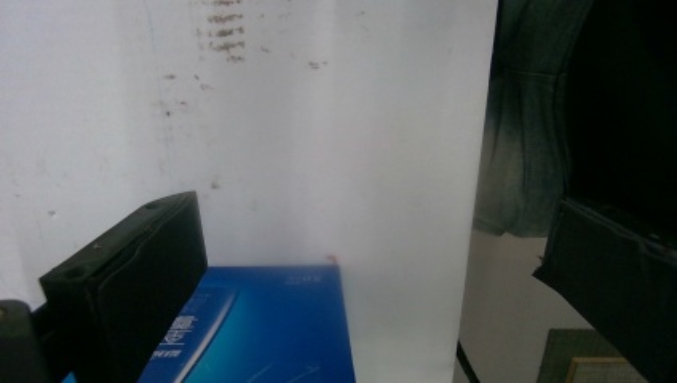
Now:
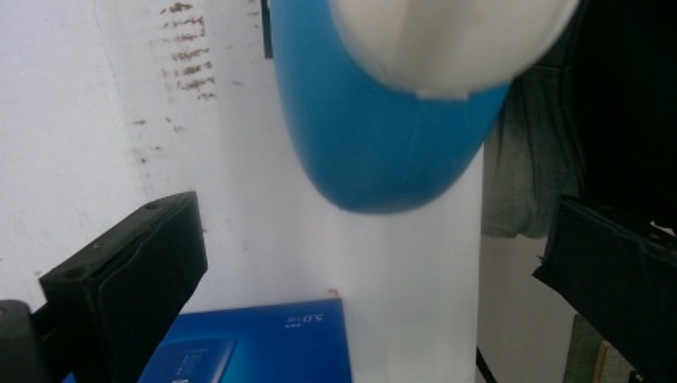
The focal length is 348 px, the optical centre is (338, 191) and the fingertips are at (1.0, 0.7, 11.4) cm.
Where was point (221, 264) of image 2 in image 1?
[229, 221]
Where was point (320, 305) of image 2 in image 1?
[319, 270]
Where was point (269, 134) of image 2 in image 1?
[288, 101]
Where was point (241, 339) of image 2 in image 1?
[244, 290]
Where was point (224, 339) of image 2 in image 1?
[228, 287]
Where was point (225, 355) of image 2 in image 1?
[228, 303]
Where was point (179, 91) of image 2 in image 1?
[210, 51]
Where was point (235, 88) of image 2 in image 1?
[263, 54]
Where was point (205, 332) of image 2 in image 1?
[210, 281]
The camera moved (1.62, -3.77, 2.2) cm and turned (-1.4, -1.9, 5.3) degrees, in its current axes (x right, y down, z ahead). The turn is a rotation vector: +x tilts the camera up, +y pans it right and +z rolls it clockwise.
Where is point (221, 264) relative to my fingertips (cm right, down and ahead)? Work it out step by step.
In image 1: (229, 221)
Lens distortion: small
Without the rotation = (229, 221) rotated by (1.4, 1.9, -5.3) degrees = (245, 222)
Shift in y = 222 - 264 = -42 px
Pixels from centre = 222 - 191 = 31 px
Depth = (focal length * move down - pixels from centre * move ahead) / shift = (348 * (-3.77) - 31 * 2.2) / (-42) = (-1311.96 - 68.2) / (-42) = -1380.16 / (-42) = 32.9 cm
Right of the camera = (x - centre x) * depth / focal length = (221 - 338) * 32.9 / 348 = -11.1 cm
Down from the camera = (y - centre y) * depth / focal length = (264 - 191) * 32.9 / 348 = 6.9 cm
From the fingertips = (right, down, depth) - fingertips = (-11.1, 6.9, 32.9) - (1.0, 0.7, 11.4) = (-12.1, 6.2, 21.5) cm
Between the fingers? no
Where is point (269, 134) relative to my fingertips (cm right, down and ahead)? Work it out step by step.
In image 1: (288, 101)
Lens distortion: small
Without the rotation = (288, 101) rotated by (1.4, 1.9, -5.3) degrees = (291, 97)
Shift in y = 97 - 134 = -37 px
Pixels from centre = 97 - 191 = -94 px
Depth = (focal length * move down - pixels from centre * move ahead) / shift = (348 * (-3.77) - (-94) * 2.2) / (-37) = (-1311.96 - (-206.8)) / (-37) = -1105.16 / (-37) = 29.9 cm
Right of the camera = (x - centre x) * depth / focal length = (269 - 338) * 29.9 / 348 = -5.9 cm
Down from the camera = (y - centre y) * depth / focal length = (134 - 191) * 29.9 / 348 = -4.9 cm
From the fingertips = (right, down, depth) - fingertips = (-5.9, -4.9, 29.9) - (1.0, 0.7, 11.4) = (-6.9, -5.6, 18.5) cm
Between the fingers? no
